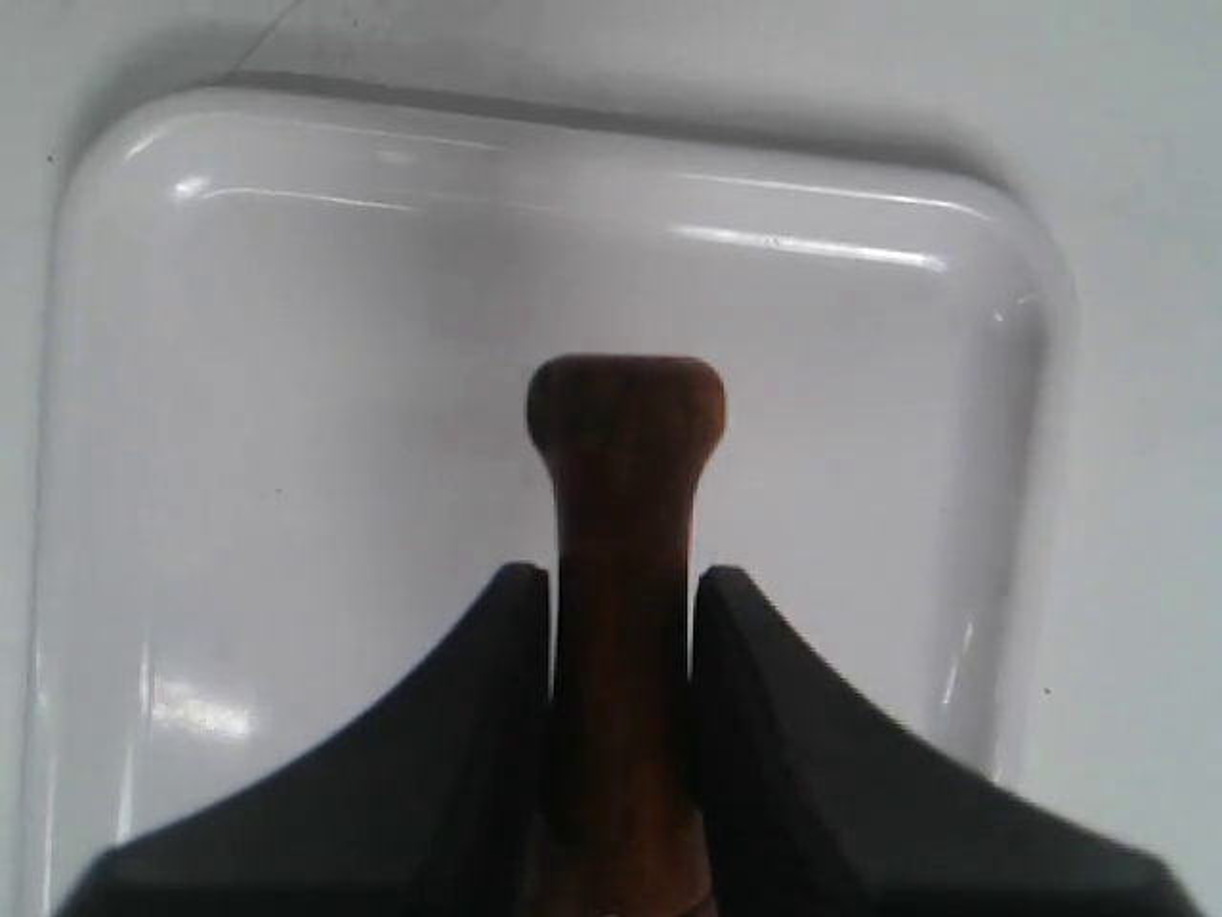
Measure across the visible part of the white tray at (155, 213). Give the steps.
Actual size ≈ 20.4 cm
Opposite edges: (41, 497), (1018, 535)
Apparent size = sqrt((1018 - 41)^2 + (535 - 497)^2) = 978 px
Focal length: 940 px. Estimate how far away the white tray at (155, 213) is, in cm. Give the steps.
Depth = focal length * actual size / apparent size = 940 * 20.4 / 978 = 19.6 cm
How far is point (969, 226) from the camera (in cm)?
19.4
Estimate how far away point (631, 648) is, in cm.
9.9
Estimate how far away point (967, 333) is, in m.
0.20
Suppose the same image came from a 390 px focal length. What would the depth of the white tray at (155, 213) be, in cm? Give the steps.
Depth = focal length * actual size / apparent size = 390 * 20.4 / 978 = 8.1 cm
